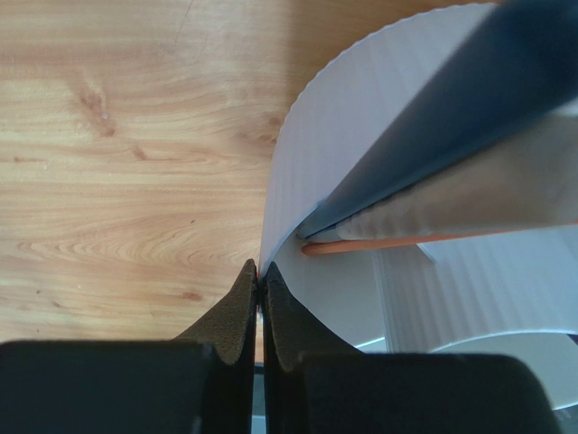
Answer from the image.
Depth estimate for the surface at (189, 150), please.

I'd say 21.1 cm.

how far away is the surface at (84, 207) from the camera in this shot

The camera is 24.5 cm from the surface at (84, 207).

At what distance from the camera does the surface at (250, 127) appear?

It's 19.9 cm away.

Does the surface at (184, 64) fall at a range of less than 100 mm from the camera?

nope

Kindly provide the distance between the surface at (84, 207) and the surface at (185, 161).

Somewhere around 8.5 cm.

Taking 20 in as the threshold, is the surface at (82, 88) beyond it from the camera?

nope

